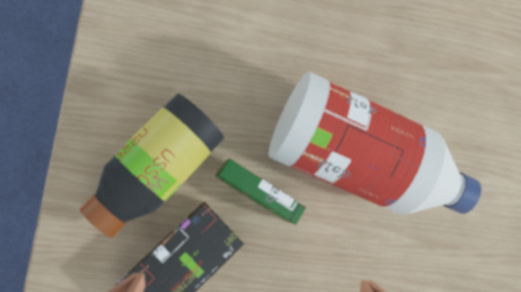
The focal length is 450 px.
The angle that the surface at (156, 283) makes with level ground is 0°.
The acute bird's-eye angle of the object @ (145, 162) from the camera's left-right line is 47°.
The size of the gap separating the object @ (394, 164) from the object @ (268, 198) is 17mm.
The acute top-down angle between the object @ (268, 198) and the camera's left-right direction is 32°.
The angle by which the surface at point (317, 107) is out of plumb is 83°.
